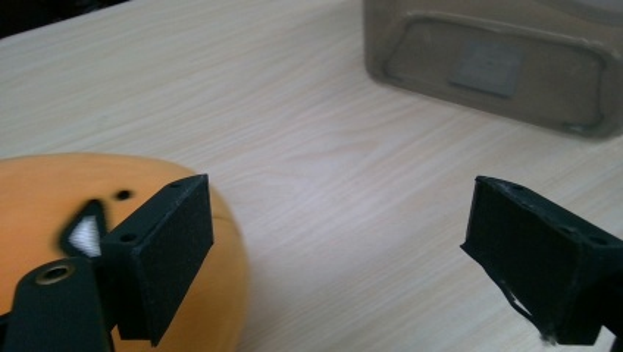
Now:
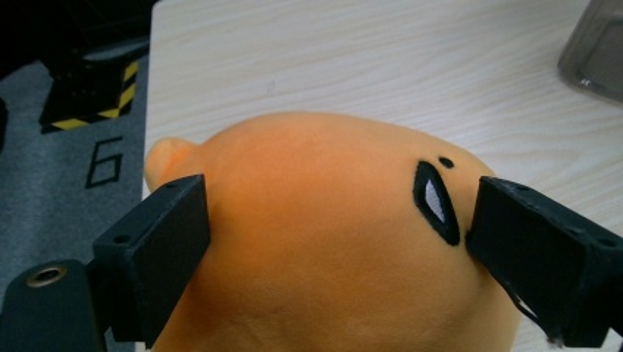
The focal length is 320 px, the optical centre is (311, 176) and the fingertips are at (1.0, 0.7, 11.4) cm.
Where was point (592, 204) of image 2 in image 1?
[382, 188]
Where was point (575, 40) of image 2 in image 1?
[370, 39]
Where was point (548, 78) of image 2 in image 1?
[360, 76]
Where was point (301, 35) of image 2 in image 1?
[140, 64]
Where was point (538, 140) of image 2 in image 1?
[344, 135]
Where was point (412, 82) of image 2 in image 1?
[240, 97]
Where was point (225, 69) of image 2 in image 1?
[57, 109]
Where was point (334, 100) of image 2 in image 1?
[164, 126]
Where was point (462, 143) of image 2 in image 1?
[276, 149]
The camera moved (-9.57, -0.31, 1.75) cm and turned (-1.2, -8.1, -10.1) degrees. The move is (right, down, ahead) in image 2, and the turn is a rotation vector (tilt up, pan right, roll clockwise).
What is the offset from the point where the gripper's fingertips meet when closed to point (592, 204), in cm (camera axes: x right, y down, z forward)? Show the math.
Same point in image 1: (382, 188)
Lens distortion: small
Corrected for the turn = (382, 188) rotated by (1.2, 8.1, 10.1) degrees = (428, 199)
Disparity in x = 428 − 592 = -164 px
Pixels from centre = 428 − 311 = 117 px
Depth = (focal length × move right − pixels from centre × move ahead) / disparity = (320 × (-9.57) − 117 × 1.75) / (-164) = (-3062.4 − 204.75) / (-164) = -3267.15 / (-164) = 19.9 cm
Right of the camera ≈ 17.7 cm
Down from the camera ≈ 1.8 cm
From the fingertips = (right, down, depth) − fingertips = (17.7, 1.8, 19.9) − (1.0, 0.7, 11.4) = (16.7, 1.1, 8.5) cm
Between the fingers? no
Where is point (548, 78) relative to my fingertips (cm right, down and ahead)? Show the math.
Same point in image 1: (360, 76)
Lens distortion: small
Corrected for the turn = (360, 76) rotated by (1.2, 8.1, 10.1) degrees = (426, 80)
Disparity in x = 426 − 548 = -122 px
Pixels from centre = 426 − 311 = 115 px
Depth = (focal length × move right − pixels from centre × move ahead) / disparity = (320 × (-9.57) − 115 × 1.75) / (-122) = (-3062.4 − 201.25) / (-122) = -3263.65 / (-122) = 26.8 cm
Right of the camera ≈ 20.1 cm
Down from the camera ≈ -8.3 cm
From the fingertips = (right, down, depth) − fingertips = (20.1, -8.3, 26.8) − (1.0, 0.7, 11.4) = (19.1, -9.0, 15.4) cm
Between the fingers? no
